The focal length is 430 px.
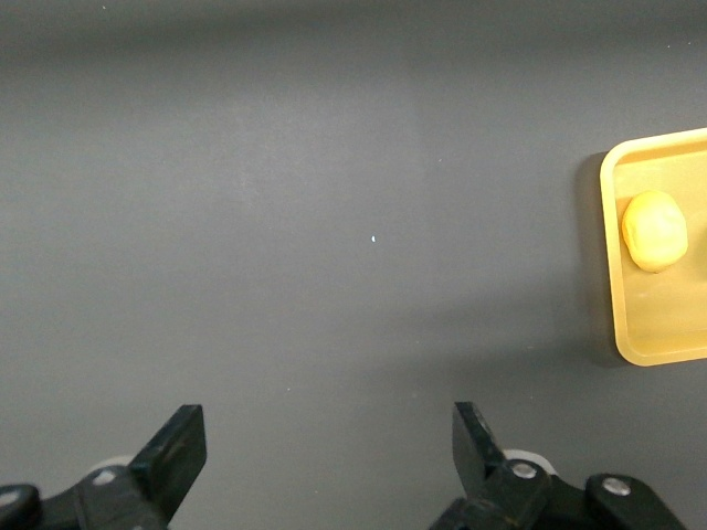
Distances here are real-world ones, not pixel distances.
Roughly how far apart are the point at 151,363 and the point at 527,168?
1.727 feet

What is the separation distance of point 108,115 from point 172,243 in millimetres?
171

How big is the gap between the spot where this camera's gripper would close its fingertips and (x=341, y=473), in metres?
0.44

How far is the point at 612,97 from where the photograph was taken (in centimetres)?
49.5

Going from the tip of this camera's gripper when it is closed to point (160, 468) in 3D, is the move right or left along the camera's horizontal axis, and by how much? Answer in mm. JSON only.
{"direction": "left", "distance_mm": 44}

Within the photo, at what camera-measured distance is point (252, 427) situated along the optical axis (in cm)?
55.3

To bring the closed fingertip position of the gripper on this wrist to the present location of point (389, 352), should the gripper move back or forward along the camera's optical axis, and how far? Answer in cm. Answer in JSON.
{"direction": "forward", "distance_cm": 37.3}

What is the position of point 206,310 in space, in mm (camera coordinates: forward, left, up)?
(537, 190, -52)

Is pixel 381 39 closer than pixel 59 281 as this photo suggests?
Yes

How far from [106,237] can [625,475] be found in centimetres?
72.5

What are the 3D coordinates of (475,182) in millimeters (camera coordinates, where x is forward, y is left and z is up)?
(511, -142, 104)

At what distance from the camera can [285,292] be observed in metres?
0.53

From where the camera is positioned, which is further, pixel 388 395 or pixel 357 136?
pixel 388 395

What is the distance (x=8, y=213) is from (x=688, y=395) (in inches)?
34.71

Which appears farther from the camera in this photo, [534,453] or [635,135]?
[534,453]

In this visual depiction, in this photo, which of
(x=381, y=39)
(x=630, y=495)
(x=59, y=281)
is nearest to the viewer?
(x=630, y=495)

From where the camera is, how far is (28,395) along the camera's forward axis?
55.7 centimetres

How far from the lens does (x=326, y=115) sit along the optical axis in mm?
506

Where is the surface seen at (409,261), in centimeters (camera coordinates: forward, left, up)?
(52.3, -6.4, 1.1)

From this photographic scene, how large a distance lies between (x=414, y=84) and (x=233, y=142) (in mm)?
226

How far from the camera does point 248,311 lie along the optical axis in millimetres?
536

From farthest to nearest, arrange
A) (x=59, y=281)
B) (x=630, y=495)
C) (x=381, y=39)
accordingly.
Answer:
(x=59, y=281) > (x=381, y=39) > (x=630, y=495)

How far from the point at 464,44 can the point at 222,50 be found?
0.930 ft

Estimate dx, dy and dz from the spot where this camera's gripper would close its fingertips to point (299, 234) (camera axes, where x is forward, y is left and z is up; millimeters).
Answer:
(359, 59, 105)

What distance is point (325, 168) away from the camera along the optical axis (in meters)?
0.51

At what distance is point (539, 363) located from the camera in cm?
53.3

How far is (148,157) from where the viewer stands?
51.7cm
